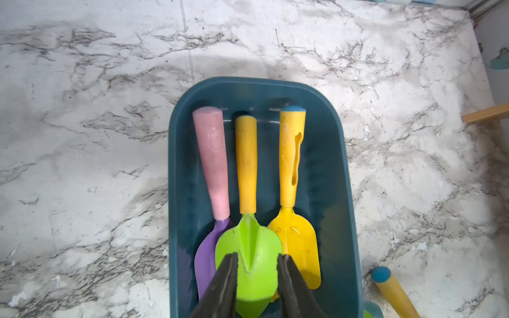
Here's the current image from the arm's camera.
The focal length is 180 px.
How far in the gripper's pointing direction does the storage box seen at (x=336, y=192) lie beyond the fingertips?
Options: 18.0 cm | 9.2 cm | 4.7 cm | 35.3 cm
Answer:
9.2 cm
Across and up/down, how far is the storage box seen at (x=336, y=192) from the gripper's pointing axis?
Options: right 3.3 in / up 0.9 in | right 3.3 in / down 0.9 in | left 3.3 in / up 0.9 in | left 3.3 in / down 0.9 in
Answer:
right 3.3 in / down 0.9 in
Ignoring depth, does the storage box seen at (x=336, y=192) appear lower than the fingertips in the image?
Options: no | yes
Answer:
no
